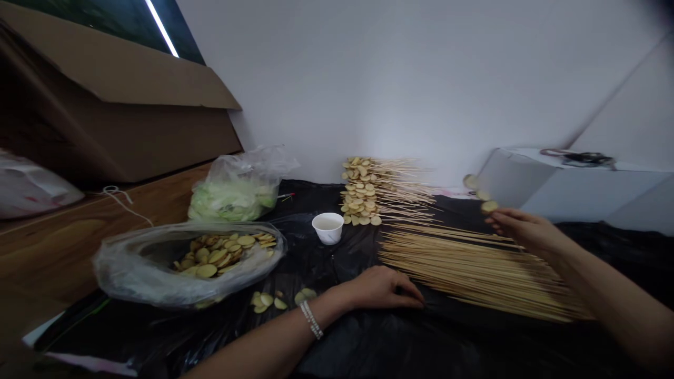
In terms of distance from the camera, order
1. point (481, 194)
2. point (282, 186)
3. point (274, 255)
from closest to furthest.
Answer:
point (481, 194), point (274, 255), point (282, 186)

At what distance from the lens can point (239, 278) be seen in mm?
280

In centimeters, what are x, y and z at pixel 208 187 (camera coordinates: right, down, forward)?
(-31.2, -1.4, 38.2)

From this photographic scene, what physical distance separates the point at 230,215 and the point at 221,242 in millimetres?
83

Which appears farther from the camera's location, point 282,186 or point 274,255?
point 282,186

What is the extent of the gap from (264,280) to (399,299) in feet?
0.824

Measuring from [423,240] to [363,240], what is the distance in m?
0.145

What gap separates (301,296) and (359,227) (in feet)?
0.781

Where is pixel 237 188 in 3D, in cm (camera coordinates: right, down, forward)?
(-27.5, -1.2, 43.0)

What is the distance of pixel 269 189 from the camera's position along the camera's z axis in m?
0.474

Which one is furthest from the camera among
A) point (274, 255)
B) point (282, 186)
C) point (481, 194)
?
point (282, 186)

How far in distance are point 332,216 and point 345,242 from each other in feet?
0.319

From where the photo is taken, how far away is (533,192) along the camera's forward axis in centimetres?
41.3

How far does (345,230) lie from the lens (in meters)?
0.455

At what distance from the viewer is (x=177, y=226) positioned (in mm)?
296

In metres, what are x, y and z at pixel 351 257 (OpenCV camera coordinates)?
(0.020, 0.195, 0.368)

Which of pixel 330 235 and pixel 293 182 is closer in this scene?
pixel 330 235

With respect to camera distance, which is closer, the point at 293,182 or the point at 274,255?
the point at 274,255

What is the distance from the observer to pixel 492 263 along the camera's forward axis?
0.332 metres

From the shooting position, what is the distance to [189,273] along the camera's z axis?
29.9 centimetres

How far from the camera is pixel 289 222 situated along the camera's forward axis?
1.543ft

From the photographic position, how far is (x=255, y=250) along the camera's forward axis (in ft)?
1.223

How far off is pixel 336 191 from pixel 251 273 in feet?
1.462
